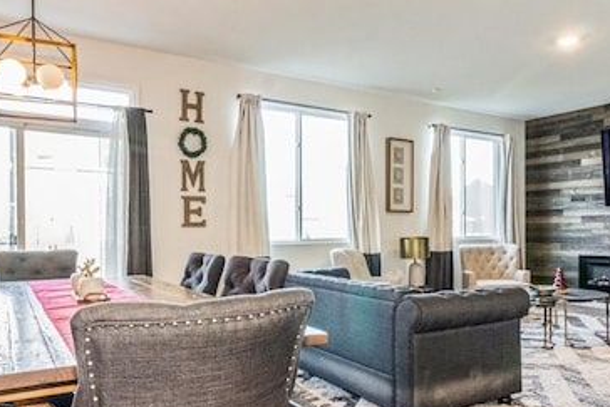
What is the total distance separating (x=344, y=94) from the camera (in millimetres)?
6546

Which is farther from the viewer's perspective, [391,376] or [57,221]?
[57,221]

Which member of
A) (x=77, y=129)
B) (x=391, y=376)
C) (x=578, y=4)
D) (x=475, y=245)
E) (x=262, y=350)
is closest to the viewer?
(x=262, y=350)

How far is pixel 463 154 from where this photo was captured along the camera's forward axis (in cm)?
782

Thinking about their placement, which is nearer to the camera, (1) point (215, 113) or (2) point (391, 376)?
(2) point (391, 376)

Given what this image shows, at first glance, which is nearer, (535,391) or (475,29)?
(535,391)

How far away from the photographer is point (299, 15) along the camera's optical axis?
4423 mm

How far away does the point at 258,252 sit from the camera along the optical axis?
219 inches

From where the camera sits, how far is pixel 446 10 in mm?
4294

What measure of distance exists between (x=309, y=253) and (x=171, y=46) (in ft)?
8.83

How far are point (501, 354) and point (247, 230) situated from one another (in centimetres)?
315

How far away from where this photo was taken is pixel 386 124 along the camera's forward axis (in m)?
6.86

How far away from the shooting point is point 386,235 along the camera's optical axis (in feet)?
22.3

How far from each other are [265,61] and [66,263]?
9.34ft

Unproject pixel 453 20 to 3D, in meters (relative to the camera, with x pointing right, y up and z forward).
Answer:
(1.26, 1.53, 4.48)

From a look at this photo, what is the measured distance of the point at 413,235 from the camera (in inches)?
277

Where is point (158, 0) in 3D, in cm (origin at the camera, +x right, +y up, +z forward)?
(-111, 152, 415)

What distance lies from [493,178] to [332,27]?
4521 millimetres

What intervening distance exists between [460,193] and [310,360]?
4.79 meters

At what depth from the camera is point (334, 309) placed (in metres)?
3.35

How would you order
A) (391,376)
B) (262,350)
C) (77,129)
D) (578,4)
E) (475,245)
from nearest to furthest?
(262,350), (391,376), (578,4), (77,129), (475,245)

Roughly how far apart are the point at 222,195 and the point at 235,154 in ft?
1.48

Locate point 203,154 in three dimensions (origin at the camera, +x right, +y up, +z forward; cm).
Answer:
(-104, 48, 545)
